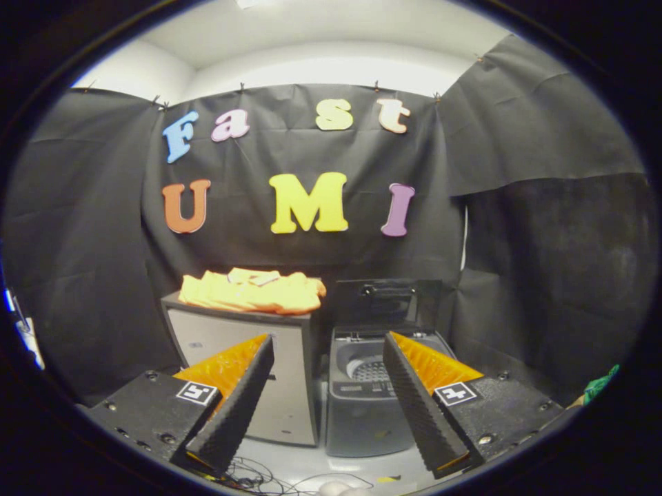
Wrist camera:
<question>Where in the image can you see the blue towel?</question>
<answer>I can't tell, because I don't see any blue towel.</answer>
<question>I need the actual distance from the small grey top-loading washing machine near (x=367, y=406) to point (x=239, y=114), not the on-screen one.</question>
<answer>Best guess: 1.411 m.</answer>
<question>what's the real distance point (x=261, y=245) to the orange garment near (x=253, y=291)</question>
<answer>approx 0.549 m</answer>
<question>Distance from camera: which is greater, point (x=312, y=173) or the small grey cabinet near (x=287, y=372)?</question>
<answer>Looks like point (x=312, y=173).</answer>
